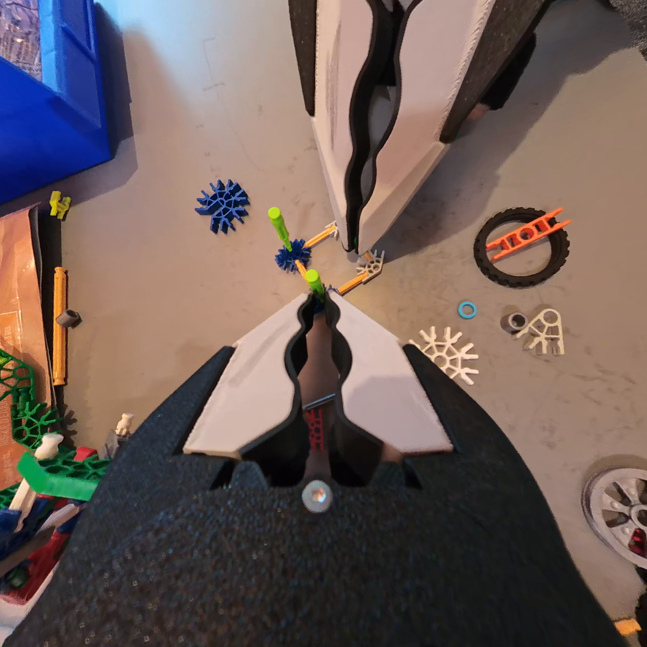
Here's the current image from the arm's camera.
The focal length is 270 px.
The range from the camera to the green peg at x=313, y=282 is 4.9 inches.
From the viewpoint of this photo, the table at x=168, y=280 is 7.4 inches away.
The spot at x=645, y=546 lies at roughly 4.6 inches from the camera.
